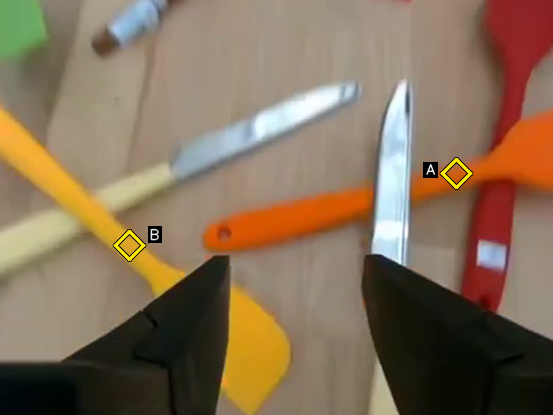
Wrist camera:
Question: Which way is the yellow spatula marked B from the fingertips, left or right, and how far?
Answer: left by 0.068 meters

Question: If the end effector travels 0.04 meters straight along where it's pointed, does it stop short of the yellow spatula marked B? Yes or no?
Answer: yes

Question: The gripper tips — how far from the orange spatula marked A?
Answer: 0.130 meters

